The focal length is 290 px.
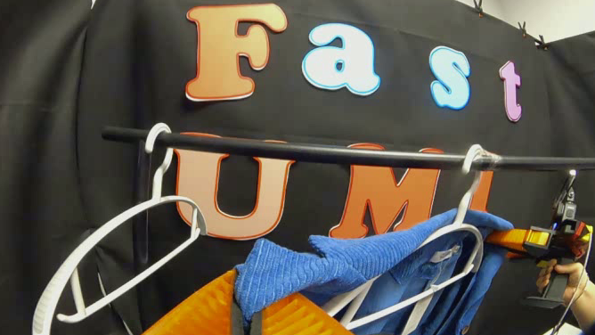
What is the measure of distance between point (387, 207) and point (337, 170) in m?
0.20

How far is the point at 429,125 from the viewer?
78.6 cm

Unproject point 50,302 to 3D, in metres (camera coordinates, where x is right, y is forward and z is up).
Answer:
(-0.146, 0.108, -0.108)

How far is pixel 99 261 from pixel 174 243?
261mm

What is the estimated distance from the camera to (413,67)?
2.531 feet

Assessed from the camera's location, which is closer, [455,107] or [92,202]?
[92,202]

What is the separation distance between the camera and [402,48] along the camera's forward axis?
0.76 metres

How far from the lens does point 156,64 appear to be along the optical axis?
617 millimetres

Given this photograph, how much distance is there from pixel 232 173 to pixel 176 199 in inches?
14.28

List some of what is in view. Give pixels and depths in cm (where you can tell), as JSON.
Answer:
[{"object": "blue ribbed garment", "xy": [367, 257]}, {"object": "black rail", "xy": [358, 152], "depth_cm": 25.9}, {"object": "white hanger", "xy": [452, 231]}]

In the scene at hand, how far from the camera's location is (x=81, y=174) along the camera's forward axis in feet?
1.97

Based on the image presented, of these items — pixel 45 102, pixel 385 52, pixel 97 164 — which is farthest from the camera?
pixel 385 52

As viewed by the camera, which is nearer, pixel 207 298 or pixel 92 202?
pixel 207 298

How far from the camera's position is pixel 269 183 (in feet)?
2.28

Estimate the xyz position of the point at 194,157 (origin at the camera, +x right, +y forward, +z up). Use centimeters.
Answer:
(-24.8, 65.8, 2.5)

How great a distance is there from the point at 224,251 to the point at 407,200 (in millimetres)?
531

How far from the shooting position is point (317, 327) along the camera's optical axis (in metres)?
0.09

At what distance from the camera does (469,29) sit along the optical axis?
32.59 inches
